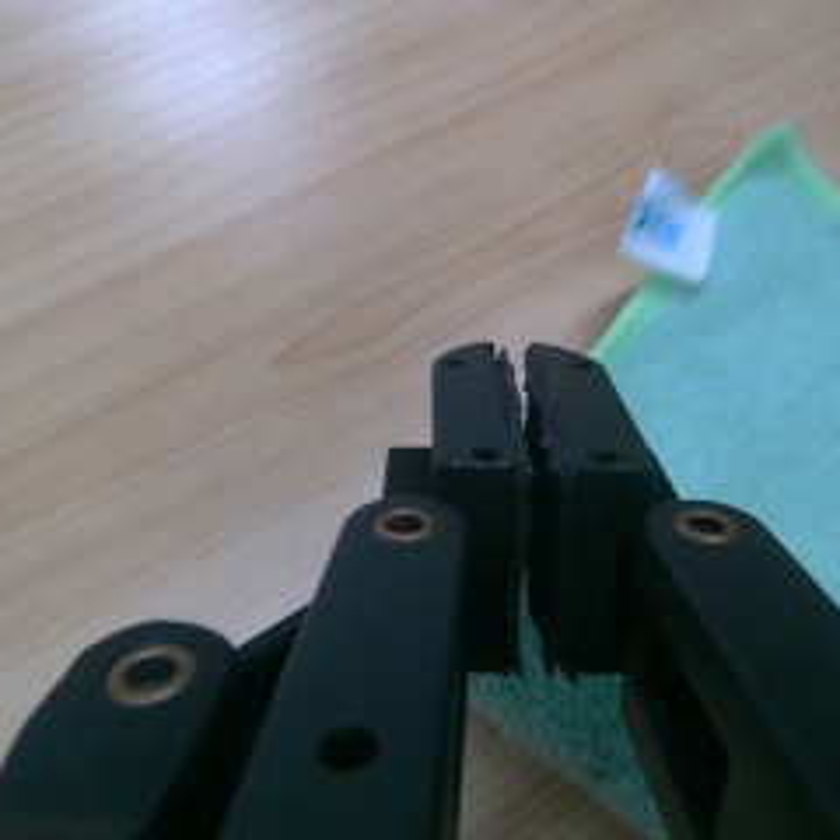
- Tell me the width of the small white label at pixel 670,225 in the real world.
A: 22 mm
B: 48 mm
C: 10 mm
- A
